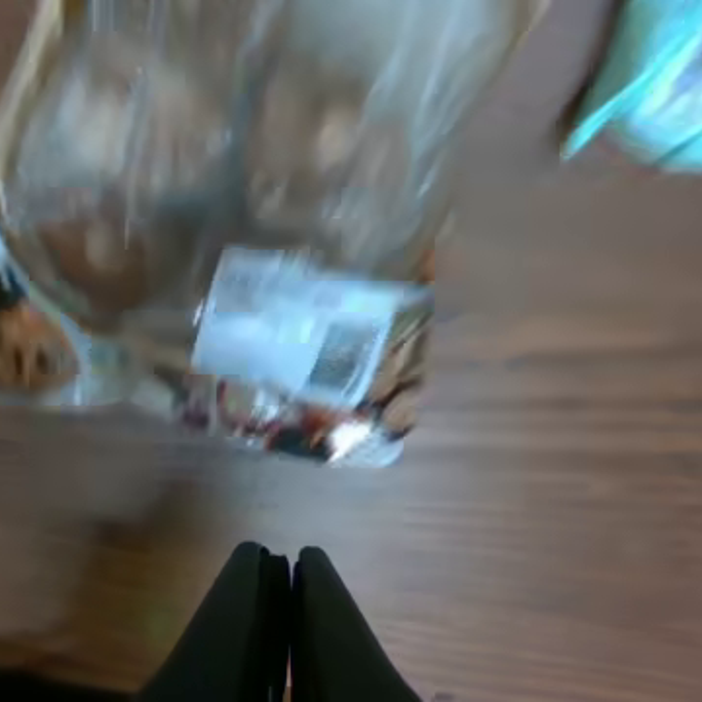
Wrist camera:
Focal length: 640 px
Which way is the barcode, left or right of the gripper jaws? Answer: It's right for the barcode.
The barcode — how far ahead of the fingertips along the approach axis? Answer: Roughly 8.4 centimeters ahead of the tips.
